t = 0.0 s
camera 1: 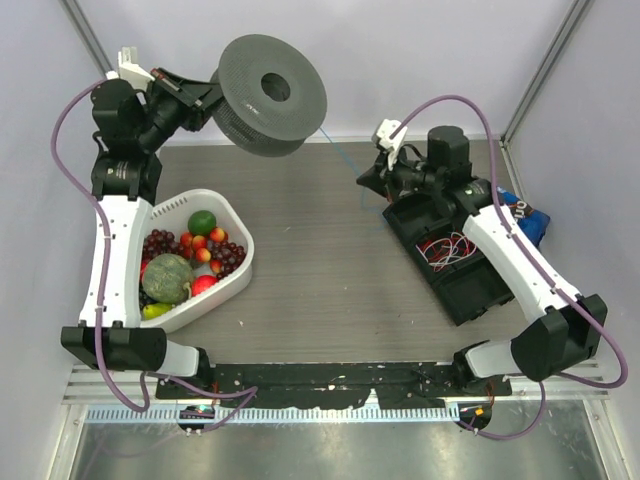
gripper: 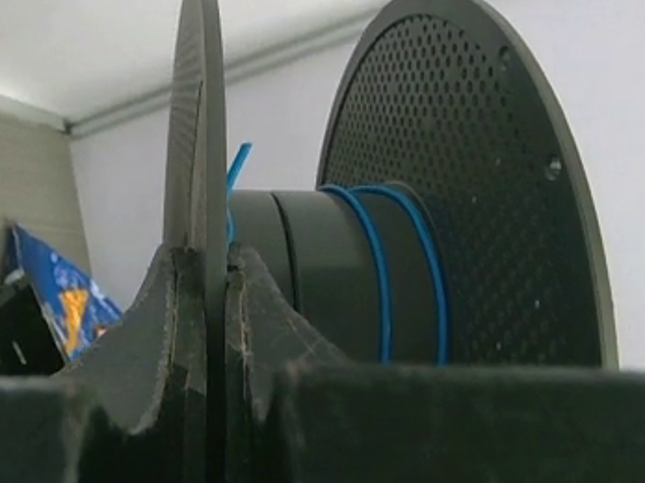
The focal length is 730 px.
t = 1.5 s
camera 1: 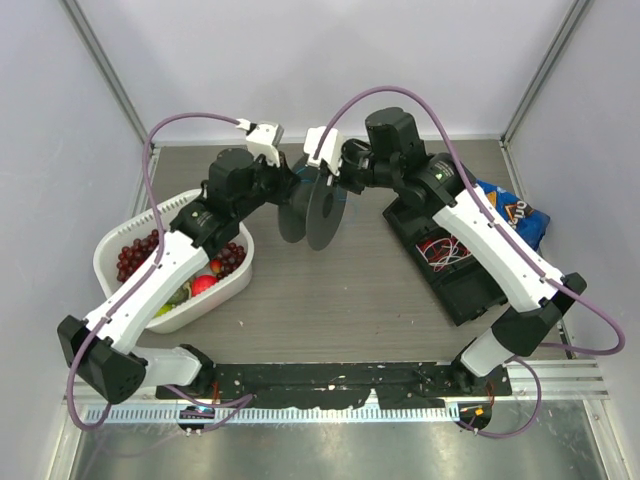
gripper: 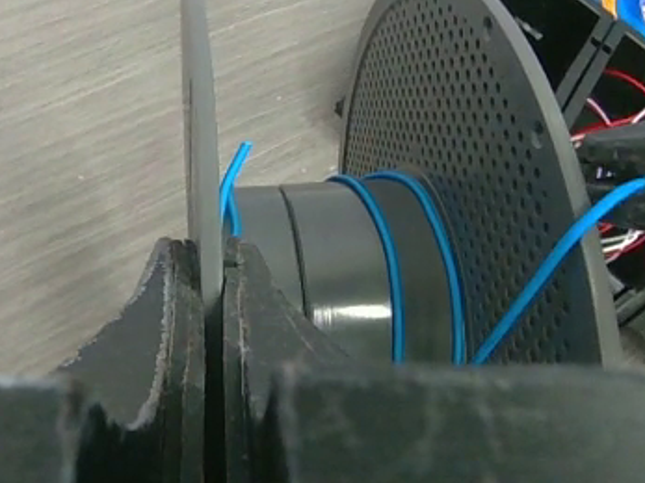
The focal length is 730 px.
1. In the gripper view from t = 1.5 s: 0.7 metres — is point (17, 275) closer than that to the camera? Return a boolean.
True
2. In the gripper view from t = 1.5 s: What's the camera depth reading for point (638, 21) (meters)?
0.645
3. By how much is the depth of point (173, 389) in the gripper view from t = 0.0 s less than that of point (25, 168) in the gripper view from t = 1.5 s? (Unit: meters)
0.371
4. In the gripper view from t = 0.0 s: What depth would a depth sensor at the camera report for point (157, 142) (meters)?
1.031
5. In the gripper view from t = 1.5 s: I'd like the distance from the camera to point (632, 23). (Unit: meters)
0.642
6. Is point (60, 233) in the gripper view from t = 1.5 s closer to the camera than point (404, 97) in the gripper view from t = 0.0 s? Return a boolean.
False
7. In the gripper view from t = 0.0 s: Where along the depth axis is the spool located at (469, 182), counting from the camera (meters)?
0.171
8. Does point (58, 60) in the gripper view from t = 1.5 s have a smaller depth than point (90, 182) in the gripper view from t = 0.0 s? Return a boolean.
True
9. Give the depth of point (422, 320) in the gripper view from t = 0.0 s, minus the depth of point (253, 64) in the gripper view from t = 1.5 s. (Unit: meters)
-0.350
